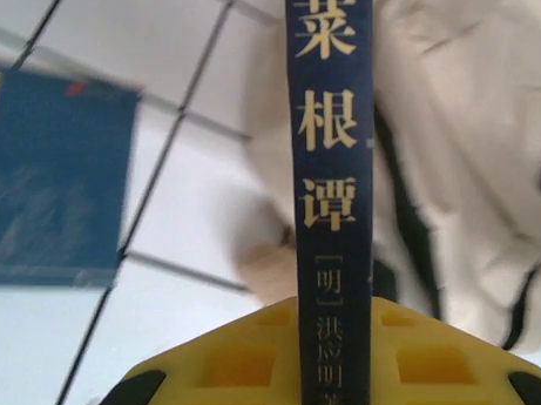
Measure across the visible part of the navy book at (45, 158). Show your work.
Actual size ≈ 12.4 cm
Opposite edges: (44, 284), (47, 75)
Size in pixels = √((47 - 44)² + (284 - 75)²) = 209 px
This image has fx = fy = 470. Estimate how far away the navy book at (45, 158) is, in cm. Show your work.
Distance from the camera = focal length · actual size / size in pixels = 470 · 12.4 / 209 = 27.9 cm
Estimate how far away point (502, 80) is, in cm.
41.3
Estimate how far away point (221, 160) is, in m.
0.33
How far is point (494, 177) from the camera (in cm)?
39.8
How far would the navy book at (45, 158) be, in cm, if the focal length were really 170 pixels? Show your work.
Distance from the camera = focal length · actual size / size in pixels = 170 · 12.4 / 209 = 10.1 cm
